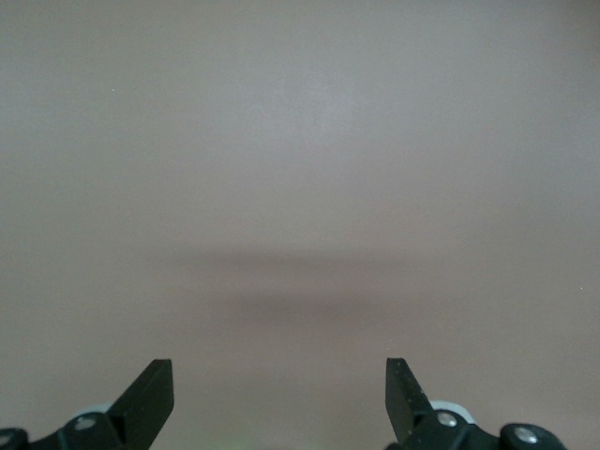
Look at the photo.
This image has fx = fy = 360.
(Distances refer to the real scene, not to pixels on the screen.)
**Question:** I want to know how far the spot at pixel column 566, row 48 is from the spot at pixel column 564, row 104.
**Answer:** 3.3 inches

**Question:** Can you estimate how far the spot at pixel column 456, row 124 is from the spot at pixel column 304, row 379?
**Answer:** 19.8 inches

**Question:** How much distance separates the camera from the spot at pixel column 456, row 124?
**Answer:** 22.7 inches

**Question:** Tell me if the spot at pixel column 405, row 157 is nearer to the camera than 12 inches. True or false?
**Answer:** false

**Question:** Is the spot at pixel column 180, row 205 more distant from the camera than 40 inches? True or false?
**Answer:** false

**Question:** Checking: how far is the spot at pixel column 564, row 104 from my camera right now?
**Answer:** 22.4 inches

